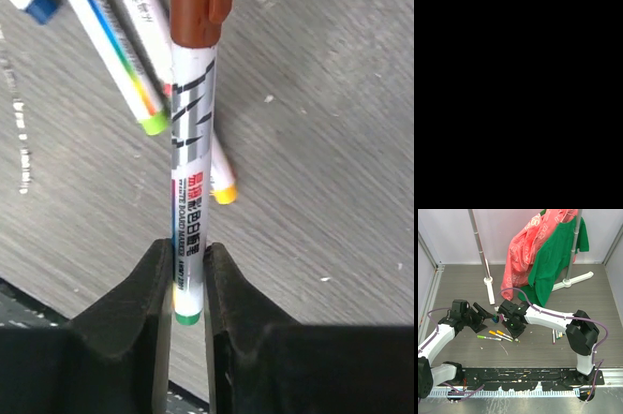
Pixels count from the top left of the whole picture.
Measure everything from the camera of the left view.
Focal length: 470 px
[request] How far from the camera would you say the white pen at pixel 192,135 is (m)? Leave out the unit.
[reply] 0.110
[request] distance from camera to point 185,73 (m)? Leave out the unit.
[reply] 0.099
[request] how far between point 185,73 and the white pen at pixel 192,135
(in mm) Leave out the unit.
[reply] 16
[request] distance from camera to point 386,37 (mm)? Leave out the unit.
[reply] 148
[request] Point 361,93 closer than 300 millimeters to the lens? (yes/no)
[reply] Yes.
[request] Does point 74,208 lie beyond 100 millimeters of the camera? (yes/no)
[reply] Yes.
